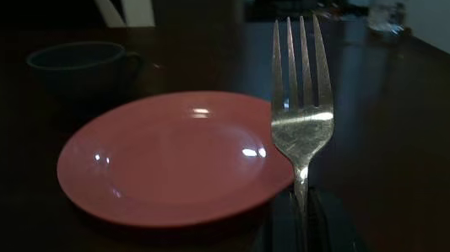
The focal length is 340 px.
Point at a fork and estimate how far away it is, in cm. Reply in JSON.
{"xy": [301, 127], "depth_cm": 12.3}
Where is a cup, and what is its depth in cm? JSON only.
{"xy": [89, 75], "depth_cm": 33.9}
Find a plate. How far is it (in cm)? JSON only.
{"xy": [189, 158], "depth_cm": 30.1}
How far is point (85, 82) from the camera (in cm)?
34.3
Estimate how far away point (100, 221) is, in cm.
23.9
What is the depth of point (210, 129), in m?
0.345
